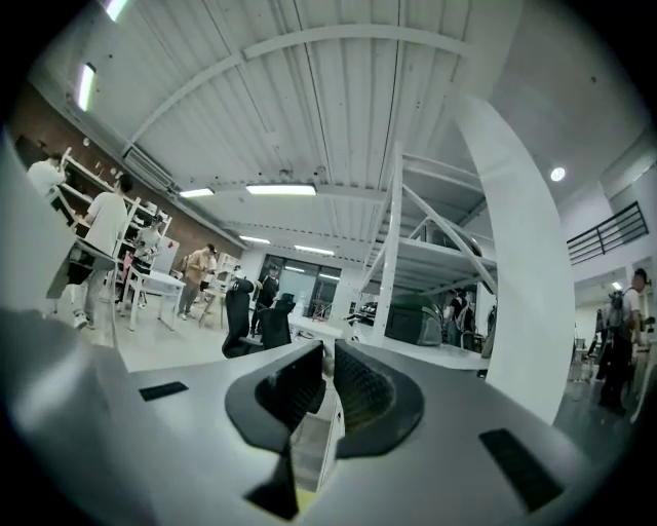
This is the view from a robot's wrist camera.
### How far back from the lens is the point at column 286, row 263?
Roughly 5.06 metres

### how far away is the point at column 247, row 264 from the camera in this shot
Roughly 5.04 metres

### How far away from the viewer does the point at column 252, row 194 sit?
Roughly 2.95 metres

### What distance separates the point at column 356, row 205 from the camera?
Roughly 2.68 metres

